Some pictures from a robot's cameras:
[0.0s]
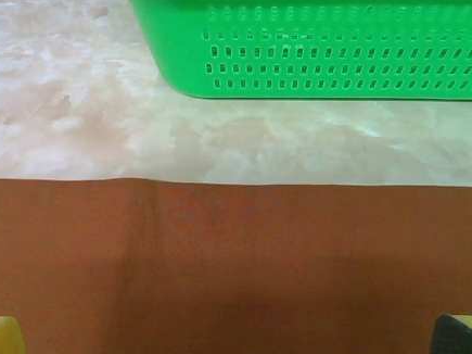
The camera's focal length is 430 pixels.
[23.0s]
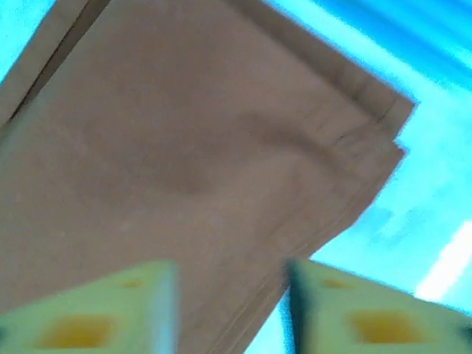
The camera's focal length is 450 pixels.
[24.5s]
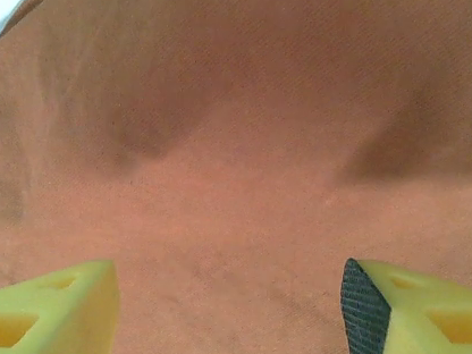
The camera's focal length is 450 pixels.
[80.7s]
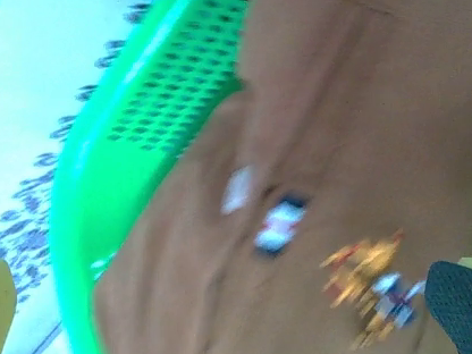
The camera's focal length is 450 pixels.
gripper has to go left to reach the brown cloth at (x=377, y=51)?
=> Nope
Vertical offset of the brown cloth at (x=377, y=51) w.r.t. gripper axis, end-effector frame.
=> 3.1 centimetres up
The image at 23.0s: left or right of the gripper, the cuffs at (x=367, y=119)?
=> Right
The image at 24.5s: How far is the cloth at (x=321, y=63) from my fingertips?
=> 6.4 centimetres
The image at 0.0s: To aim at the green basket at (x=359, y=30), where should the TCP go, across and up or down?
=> 6.3 centimetres to the right; 4.6 centimetres up
